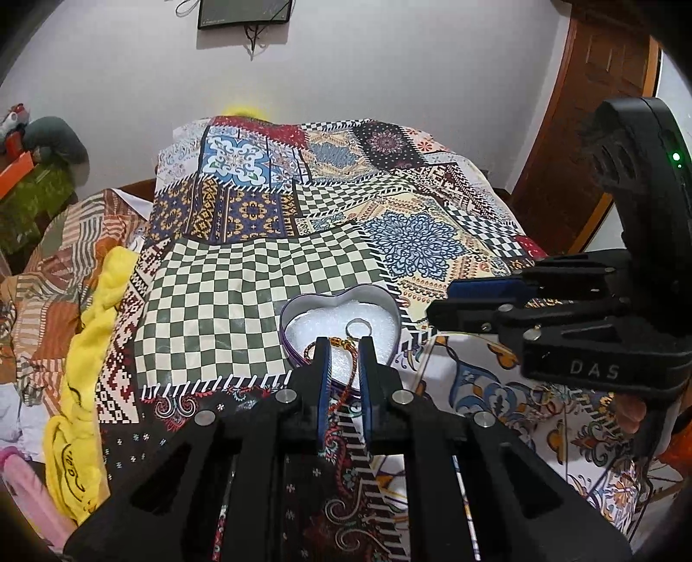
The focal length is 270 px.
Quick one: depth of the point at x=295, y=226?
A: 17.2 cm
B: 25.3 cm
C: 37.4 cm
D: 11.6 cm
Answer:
C
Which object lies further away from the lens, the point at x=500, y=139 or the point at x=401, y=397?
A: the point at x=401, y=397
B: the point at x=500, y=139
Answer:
B
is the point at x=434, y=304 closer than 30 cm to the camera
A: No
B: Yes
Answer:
B
